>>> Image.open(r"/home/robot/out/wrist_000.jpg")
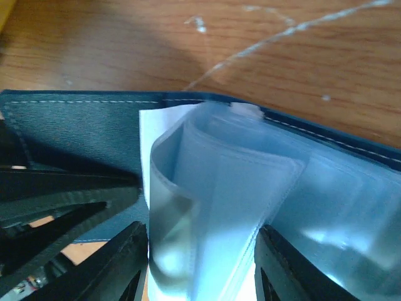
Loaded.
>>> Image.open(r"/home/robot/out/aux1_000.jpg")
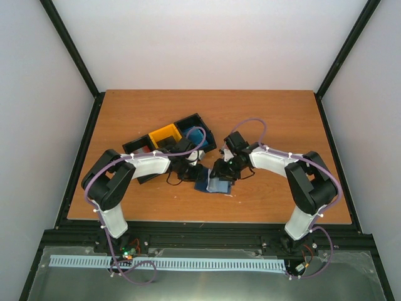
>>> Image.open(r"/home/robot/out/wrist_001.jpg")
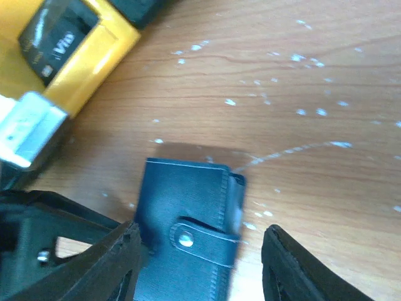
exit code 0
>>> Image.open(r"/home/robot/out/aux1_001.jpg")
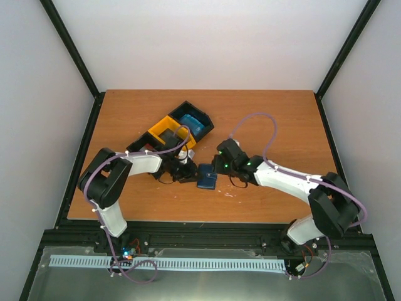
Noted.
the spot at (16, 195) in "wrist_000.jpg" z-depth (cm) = 9
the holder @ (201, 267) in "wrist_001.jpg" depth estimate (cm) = 16
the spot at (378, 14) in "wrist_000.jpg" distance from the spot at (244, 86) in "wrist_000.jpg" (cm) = 4
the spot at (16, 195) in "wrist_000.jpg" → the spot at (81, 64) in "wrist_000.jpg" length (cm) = 9
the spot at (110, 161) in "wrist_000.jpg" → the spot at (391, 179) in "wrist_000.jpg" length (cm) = 11
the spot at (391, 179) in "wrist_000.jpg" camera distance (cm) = 7
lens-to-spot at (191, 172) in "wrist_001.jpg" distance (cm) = 17
